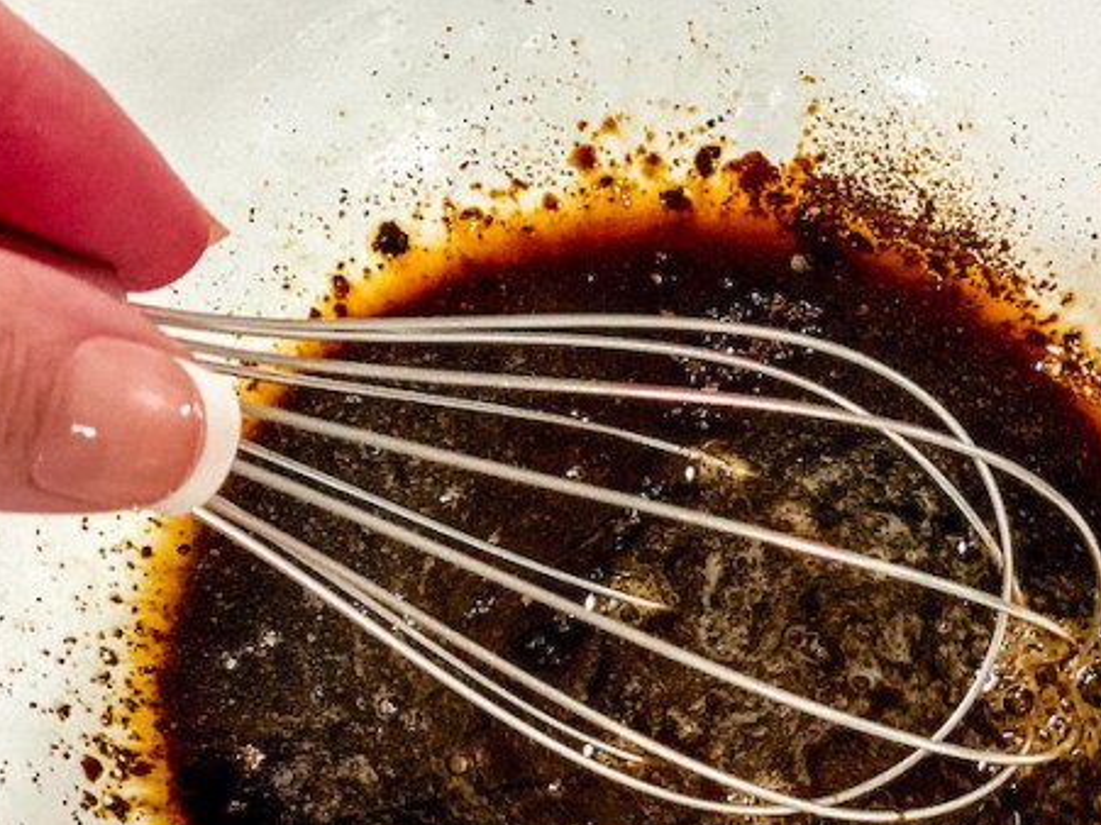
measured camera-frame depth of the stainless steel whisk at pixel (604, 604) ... 251mm
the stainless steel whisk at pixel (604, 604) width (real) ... 45mm
